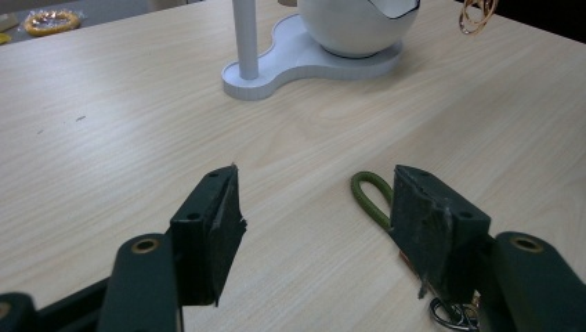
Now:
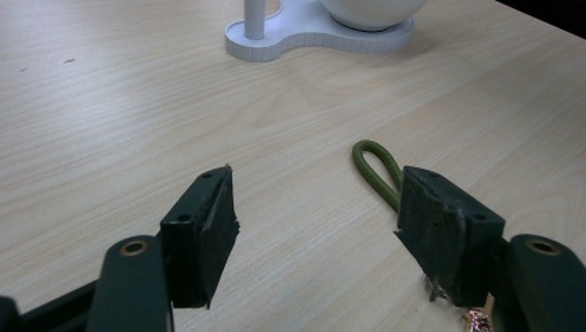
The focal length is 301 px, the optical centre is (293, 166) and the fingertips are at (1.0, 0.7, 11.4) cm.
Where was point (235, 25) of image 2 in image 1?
[231, 66]
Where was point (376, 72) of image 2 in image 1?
[369, 98]
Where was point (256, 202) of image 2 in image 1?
[262, 244]
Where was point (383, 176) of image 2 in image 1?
[381, 206]
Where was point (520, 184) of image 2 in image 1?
[518, 200]
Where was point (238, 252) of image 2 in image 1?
[248, 296]
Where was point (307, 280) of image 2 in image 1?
[315, 318]
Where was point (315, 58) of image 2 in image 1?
[309, 91]
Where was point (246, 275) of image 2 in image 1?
[257, 319]
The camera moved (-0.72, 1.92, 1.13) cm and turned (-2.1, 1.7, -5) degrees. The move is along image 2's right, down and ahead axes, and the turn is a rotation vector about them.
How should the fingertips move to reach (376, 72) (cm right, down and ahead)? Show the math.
In image 1: (369, 98)
Lens distortion: small
Corrected for the turn = (369, 98) rotated by (2.1, -1.7, 5) degrees = (366, 93)
Disparity in y = 93 − 72 = 21 px
Pixels from centre = 93 − 166 = -73 px
Depth = (focal length × move down − pixels from centre × move ahead) ÷ disparity = (301 × 1.92 − (-73) × 1.13) ÷ 21 = (577.92 − (-82.49)) ÷ 21 = 660.41 ÷ 21 = 31.4 cm
Right of the camera = (x − centre x) × depth ÷ focal length = (376 − 293) × 31.4 ÷ 301 = 8.7 cm
Down from the camera = (y − centre y) × depth ÷ focal length = (72 − 166) × 31.4 ÷ 301 = -9.8 cm
Offset = (right, down, depth) − fingertips = (8.7, -9.8, 31.4) − (1.0, 0.7, 11.4) = (7.7, -10.5, 20.0) cm
Between the fingers? no
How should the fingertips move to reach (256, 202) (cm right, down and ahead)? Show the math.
In image 1: (262, 244)
Lens distortion: small
Corrected for the turn = (262, 244) rotated by (2.1, -1.7, 5) degrees = (247, 229)
Disparity in y = 229 − 202 = 27 px
Pixels from centre = 229 − 166 = 63 px
Depth = (focal length × move down − pixels from centre × move ahead) ÷ disparity = (301 × 1.92 − 63 × 1.13) ÷ 27 = (577.92 − 71.19) ÷ 27 = 506.73 ÷ 27 = 18.8 cm
Right of the camera = (x − centre x) × depth ÷ focal length = (256 − 293) × 18.8 ÷ 301 = -2.3 cm
Down from the camera = (y − centre y) × depth ÷ focal length = (202 − 166) × 18.8 ÷ 301 = 2.2 cm
Offset = (right, down, depth) − fingertips = (-2.3, 2.2, 18.8) − (1.0, 0.7, 11.4) = (-3.3, 1.5, 7.4) cm
Between the fingers? no
